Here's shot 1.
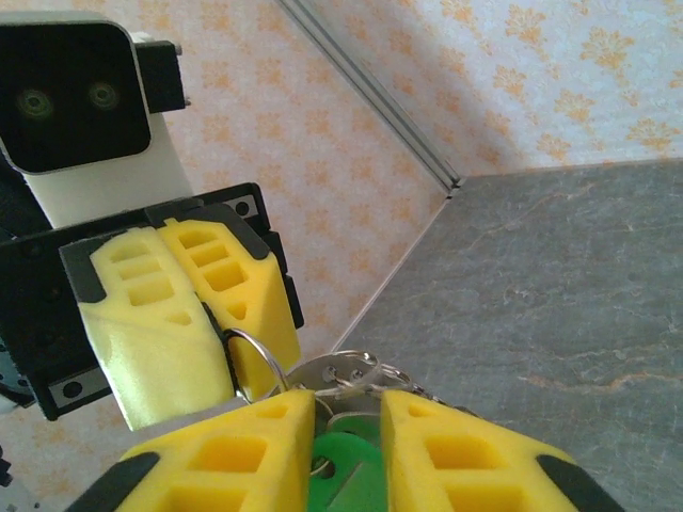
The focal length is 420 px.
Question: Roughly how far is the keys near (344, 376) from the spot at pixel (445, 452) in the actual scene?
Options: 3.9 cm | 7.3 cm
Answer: 3.9 cm

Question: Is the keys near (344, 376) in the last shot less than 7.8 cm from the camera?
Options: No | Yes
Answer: No

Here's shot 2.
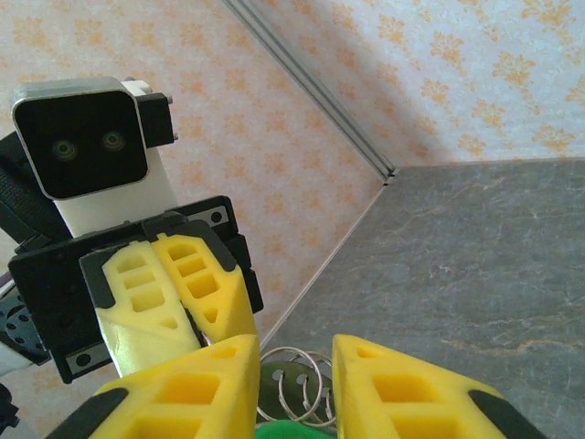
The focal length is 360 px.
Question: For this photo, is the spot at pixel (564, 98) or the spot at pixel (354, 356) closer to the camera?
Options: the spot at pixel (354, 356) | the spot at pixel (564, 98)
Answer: the spot at pixel (354, 356)

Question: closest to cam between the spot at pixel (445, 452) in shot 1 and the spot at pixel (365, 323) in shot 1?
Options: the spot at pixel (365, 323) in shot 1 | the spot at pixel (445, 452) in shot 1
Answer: the spot at pixel (445, 452) in shot 1

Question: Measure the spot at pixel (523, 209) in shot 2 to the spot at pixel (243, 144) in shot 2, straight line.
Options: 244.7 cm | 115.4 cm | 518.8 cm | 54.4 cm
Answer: 54.4 cm

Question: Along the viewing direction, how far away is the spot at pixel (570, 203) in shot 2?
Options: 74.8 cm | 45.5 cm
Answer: 45.5 cm

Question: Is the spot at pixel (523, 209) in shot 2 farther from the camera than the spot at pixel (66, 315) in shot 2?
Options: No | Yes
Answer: Yes

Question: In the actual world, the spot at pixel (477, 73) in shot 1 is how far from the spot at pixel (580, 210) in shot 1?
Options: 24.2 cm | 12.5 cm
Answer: 24.2 cm

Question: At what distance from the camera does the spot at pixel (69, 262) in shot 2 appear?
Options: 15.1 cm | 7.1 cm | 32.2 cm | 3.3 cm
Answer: 15.1 cm

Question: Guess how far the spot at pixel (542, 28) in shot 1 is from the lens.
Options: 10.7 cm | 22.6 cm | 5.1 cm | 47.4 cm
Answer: 47.4 cm

